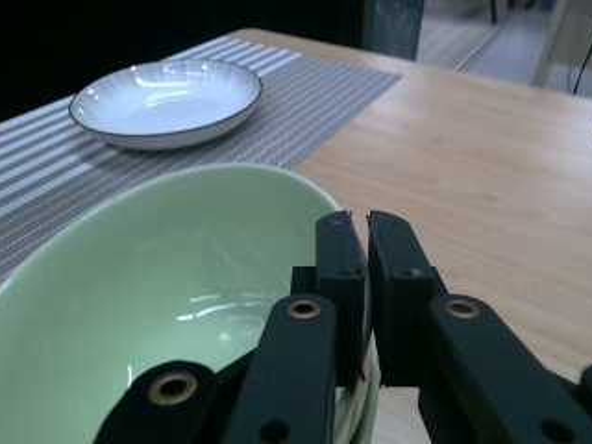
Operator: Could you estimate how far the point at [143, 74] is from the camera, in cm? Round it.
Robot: 46 cm
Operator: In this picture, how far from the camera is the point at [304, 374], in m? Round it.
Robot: 0.06 m
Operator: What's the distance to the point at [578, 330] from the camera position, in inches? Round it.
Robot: 9 in
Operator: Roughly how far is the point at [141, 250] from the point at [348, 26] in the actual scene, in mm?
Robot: 1429 mm
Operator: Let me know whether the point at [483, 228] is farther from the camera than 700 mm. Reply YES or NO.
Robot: NO
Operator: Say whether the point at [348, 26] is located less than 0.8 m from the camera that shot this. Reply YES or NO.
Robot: NO
